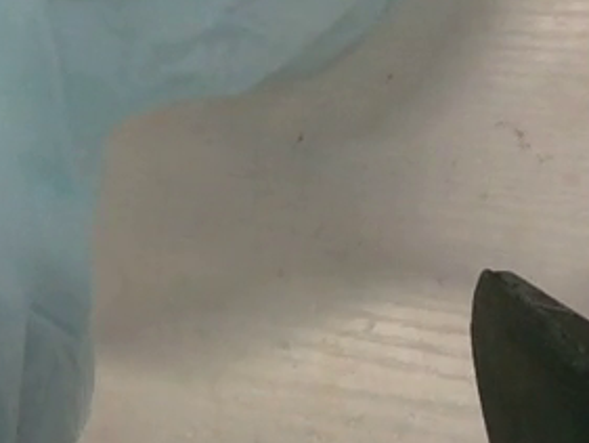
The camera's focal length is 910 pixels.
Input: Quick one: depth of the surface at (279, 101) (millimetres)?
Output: 228
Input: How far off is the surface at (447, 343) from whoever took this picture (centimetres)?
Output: 21.7
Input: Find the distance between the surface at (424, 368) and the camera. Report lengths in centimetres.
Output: 22.1
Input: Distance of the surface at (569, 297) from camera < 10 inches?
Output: yes
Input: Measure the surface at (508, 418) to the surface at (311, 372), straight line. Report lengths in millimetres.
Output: 108
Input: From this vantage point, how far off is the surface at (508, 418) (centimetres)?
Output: 12.9
